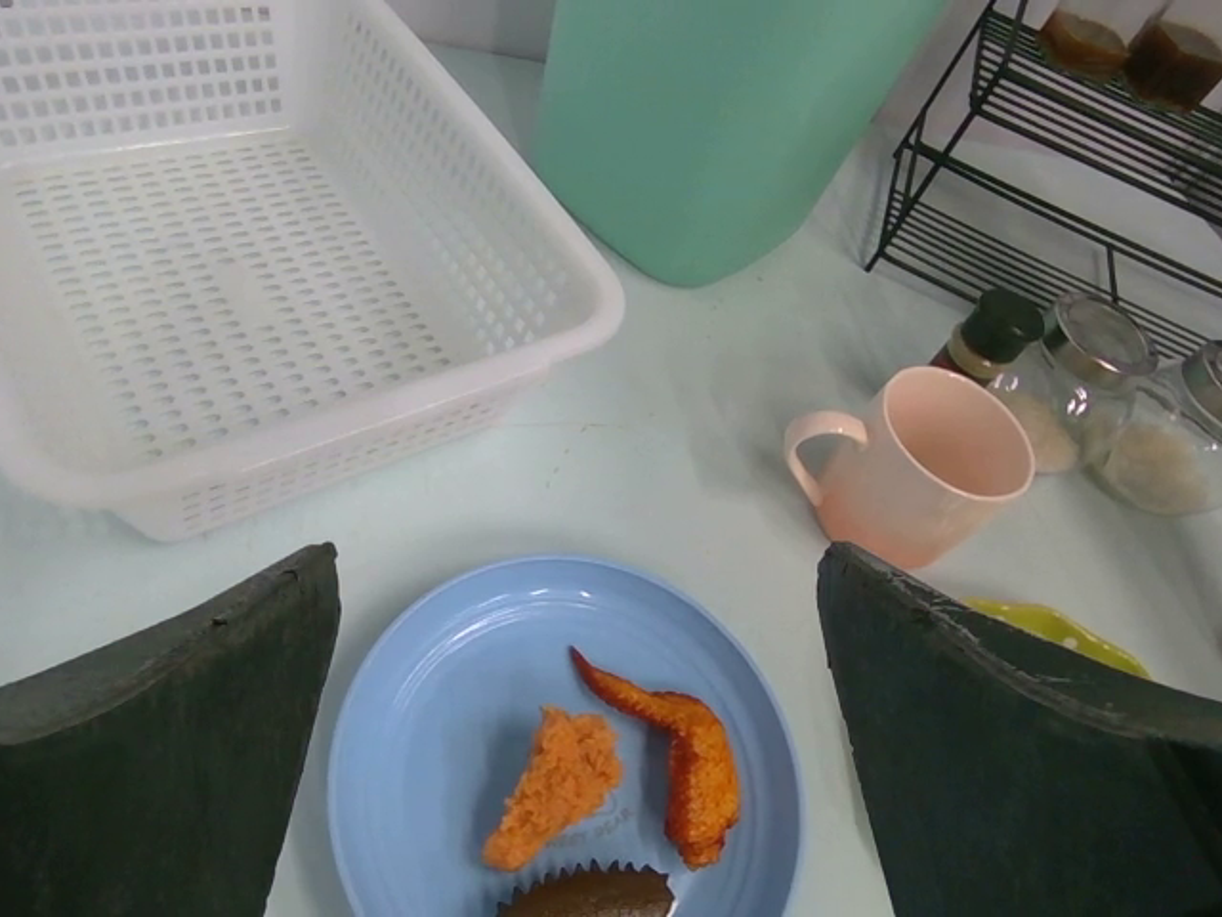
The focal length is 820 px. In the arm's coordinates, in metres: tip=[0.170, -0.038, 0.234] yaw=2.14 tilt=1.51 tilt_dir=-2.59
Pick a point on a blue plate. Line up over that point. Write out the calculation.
Blue plate: at (464, 667)
Where the gripper would land: (445, 837)
Error right in the image: about 0.001 m
Error up in the image: about 0.070 m
Image right, in the arm's axes = (cos(yaw), sin(yaw)) = (cos(2.14), sin(2.14)) = (-0.539, 0.842)
Image up, in the arm's axes = (-sin(yaw), cos(yaw)) = (-0.842, -0.539)
Move = error right * image right + error up * image up = 0.001 * (-0.539, 0.842) + 0.070 * (-0.842, -0.539) = (-0.059, -0.037) m
Goal = tip + move = (0.170, -0.038) + (-0.059, -0.037) = (0.111, -0.075) m
Distance to move = sqrt((-0.059)^2 + (-0.037)^2) = 0.070 m
Lined up already (within 0.02 m)? 0.070 >= 0.02, so no
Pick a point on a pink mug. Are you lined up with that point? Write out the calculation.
Pink mug: at (936, 419)
Where the gripper would land: (445, 837)
Error right in the image: about 0.247 m
Error up in the image: about 0.217 m
Image right, in the arm's axes = (cos(yaw), sin(yaw)) = (cos(2.14), sin(2.14)) = (-0.539, 0.842)
Image up, in the arm's axes = (-sin(yaw), cos(yaw)) = (-0.842, -0.539)
Move = error right * image right + error up * image up = 0.247 * (-0.539, 0.842) + 0.217 * (-0.842, -0.539) = (-0.316, 0.091) m
Goal = tip + move = (0.170, -0.038) + (-0.316, 0.091) = (-0.146, 0.053) m
Distance to move = sqrt((-0.316)^2 + 0.091^2) = 0.329 m
Lined up (within 0.02 m)? 0.329 >= 0.02, so no
